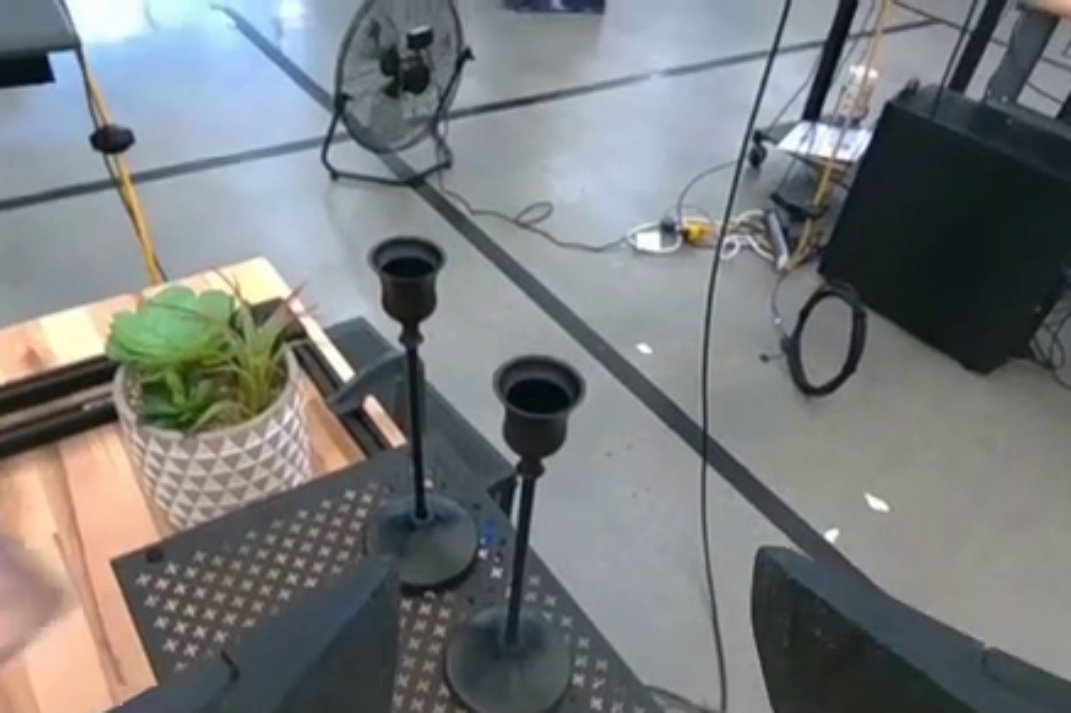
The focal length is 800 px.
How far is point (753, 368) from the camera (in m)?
2.258
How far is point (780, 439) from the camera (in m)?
2.070
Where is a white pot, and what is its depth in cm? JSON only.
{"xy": [207, 474], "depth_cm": 56.7}
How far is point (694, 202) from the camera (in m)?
2.835
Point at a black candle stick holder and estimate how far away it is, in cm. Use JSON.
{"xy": [506, 657], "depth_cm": 42.2}
